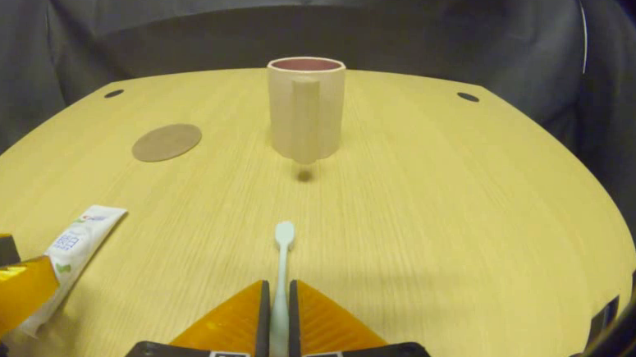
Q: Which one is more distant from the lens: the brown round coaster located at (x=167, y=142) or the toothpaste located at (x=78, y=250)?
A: brown round coaster
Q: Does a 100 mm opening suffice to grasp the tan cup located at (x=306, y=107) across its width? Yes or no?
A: Yes.
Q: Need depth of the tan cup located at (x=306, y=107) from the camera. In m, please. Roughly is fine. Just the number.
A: 0.19
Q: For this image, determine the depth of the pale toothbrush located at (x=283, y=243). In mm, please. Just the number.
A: 179
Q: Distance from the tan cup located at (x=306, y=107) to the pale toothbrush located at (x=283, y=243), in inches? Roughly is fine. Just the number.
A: 5
